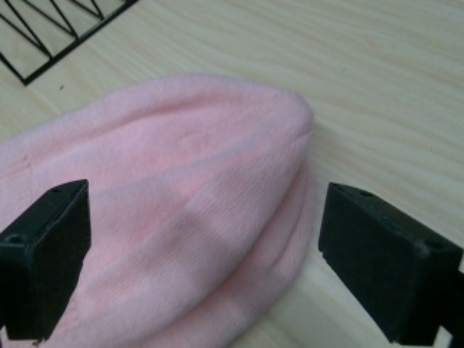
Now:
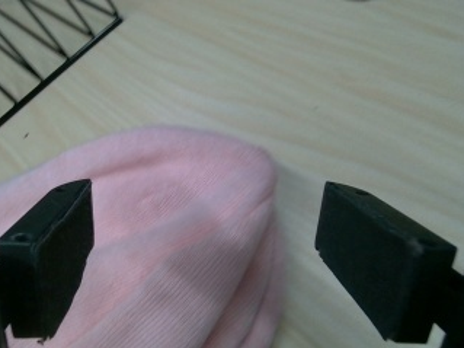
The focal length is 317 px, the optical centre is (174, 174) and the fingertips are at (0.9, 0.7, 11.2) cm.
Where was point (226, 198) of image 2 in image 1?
[264, 135]
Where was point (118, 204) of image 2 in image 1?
[161, 141]
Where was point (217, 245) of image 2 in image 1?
[253, 174]
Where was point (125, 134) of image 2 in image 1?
[169, 79]
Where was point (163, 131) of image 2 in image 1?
[205, 78]
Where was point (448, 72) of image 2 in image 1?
out of view
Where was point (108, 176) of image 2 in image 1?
[152, 116]
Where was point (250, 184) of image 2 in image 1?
[289, 122]
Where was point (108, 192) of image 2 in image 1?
[151, 130]
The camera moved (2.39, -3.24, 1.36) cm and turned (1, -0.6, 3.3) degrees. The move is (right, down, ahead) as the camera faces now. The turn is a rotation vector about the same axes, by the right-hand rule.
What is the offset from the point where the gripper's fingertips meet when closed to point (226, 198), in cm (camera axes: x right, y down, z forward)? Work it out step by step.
Same point in image 1: (264, 135)
Lens distortion: small
Without the rotation = (264, 135) rotated by (-1, 0.6, -3.3) degrees = (265, 135)
Shift in y = 135 - 198 = -63 px
Pixels from centre = 135 - 174 = -39 px
Depth = (focal length * move down - pixels from centre * move ahead) / shift = (317 * (-3.24) - (-39) * 1.36) / (-63) = (-1027.08 - (-53.04)) / (-63) = -974.04 / (-63) = 15.5 cm
Right of the camera = (x - centre x) * depth / focal length = (226 - 174) * 15.5 / 317 = 2.5 cm
Down from the camera = (y - centre y) * depth / focal length = (198 - 174) * 15.5 / 317 = 1.2 cm
Offset = (right, down, depth) - fingertips = (2.5, 1.2, 15.5) - (0.9, 0.7, 11.2) = (1.6, 0.5, 4.3) cm
Is that point where the fingertips would close? no
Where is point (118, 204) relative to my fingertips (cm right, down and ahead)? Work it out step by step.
Same point in image 1: (161, 141)
Lens distortion: small
Without the rotation = (161, 141) rotated by (-1, 0.6, -3.3) degrees = (163, 147)
Shift in y = 147 - 204 = -57 px
Pixels from centre = 147 - 174 = -27 px
Depth = (focal length * move down - pixels from centre * move ahead) / shift = (317 * (-3.24) - (-27) * 1.36) / (-57) = (-1027.08 - (-36.72)) / (-57) = -990.36 / (-57) = 17.4 cm
Right of the camera = (x - centre x) * depth / focal length = (118 - 174) * 17.4 / 317 = -3.1 cm
Down from the camera = (y - centre y) * depth / focal length = (204 - 174) * 17.4 / 317 = 1.6 cm
Offset = (right, down, depth) - fingertips = (-3.1, 1.6, 17.4) - (0.9, 0.7, 11.2) = (-4.0, 0.9, 6.2) cm
Is that point where the fingertips would close? no
